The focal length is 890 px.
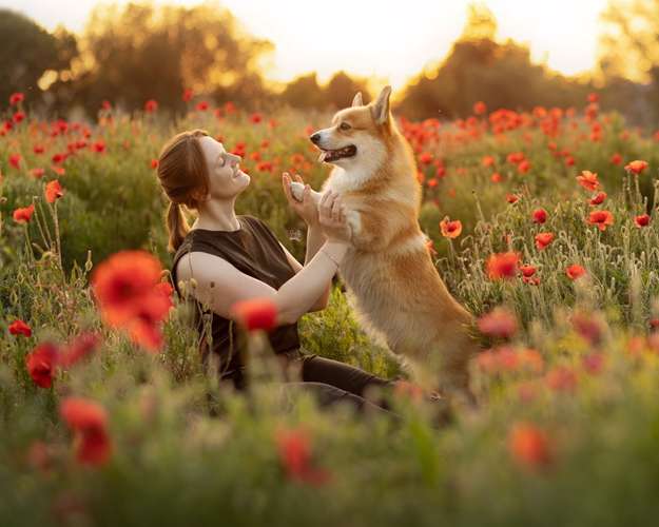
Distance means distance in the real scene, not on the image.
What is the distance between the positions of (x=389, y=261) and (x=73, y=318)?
4.73ft

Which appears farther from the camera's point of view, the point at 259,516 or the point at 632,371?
the point at 632,371

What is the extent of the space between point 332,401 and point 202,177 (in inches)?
42.4

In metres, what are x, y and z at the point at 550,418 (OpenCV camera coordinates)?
(0.45, 0.32, 1.80)

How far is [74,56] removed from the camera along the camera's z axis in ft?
69.8

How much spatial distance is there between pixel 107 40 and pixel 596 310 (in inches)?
782

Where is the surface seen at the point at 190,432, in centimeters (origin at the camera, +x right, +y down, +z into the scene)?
(-40, 49, 255)

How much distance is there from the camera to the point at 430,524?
5.11 feet

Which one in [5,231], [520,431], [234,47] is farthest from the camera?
[234,47]

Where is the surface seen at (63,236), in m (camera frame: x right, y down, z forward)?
(-1.95, -0.20, 6.50)

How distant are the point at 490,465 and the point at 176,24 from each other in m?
21.4

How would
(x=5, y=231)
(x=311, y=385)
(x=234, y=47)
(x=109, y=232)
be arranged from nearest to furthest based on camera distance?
(x=311, y=385) < (x=5, y=231) < (x=109, y=232) < (x=234, y=47)

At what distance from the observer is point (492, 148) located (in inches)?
382

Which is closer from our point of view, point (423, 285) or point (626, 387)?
point (626, 387)

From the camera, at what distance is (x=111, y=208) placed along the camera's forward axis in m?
7.26

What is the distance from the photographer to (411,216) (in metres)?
4.29

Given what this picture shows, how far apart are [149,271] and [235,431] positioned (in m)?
0.38

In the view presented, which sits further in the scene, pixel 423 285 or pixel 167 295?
pixel 423 285

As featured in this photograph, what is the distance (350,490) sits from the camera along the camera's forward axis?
167 centimetres

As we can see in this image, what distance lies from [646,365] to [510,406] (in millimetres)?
313

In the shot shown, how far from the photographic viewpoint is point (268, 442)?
5.74 feet

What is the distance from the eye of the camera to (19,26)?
20.7 meters

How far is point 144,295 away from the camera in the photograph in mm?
1858
